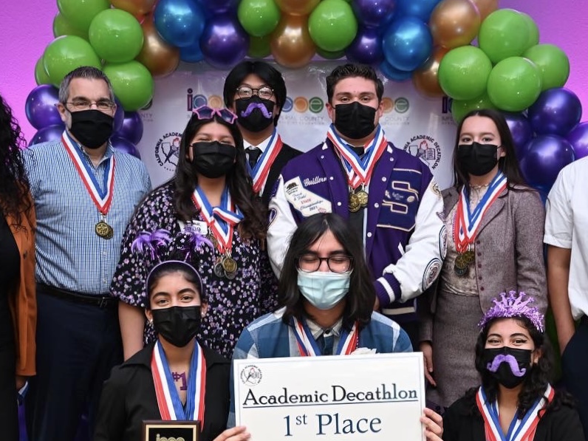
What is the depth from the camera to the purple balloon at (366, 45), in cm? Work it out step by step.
Edges: (345, 50), (383, 50)
Actual size across the line of sight ≈ 18.4 cm
Apparent size = 383 − 345 = 38 px
Focal length ≈ 830 px
Depth = focal length × actual size ÷ apparent size = 830 × 18.4 ÷ 38 = 401.9 cm
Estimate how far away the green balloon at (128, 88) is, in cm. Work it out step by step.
Edges: (108, 79), (153, 79)
Actual size across the line of sight ≈ 21.1 cm
Apparent size = 153 − 108 = 45 px
Depth = focal length × actual size ÷ apparent size = 830 × 21.1 ÷ 45 = 389.2 cm
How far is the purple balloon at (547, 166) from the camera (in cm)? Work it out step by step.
Edges: (563, 138), (527, 183)
Actual size across the line of sight ≈ 26.8 cm
Apparent size = √((563 − 527)² + (183 − 138)²) = 58 px
Depth = focal length × actual size ÷ apparent size = 830 × 26.8 ÷ 58 = 383.5 cm
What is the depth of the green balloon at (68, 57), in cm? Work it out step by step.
Edges: (44, 68), (92, 47)
Actual size across the line of sight ≈ 23.8 cm
Apparent size = √((92 − 44)² + (68 − 47)²) = 52 px
Depth = focal length × actual size ÷ apparent size = 830 × 23.8 ÷ 52 = 379.9 cm
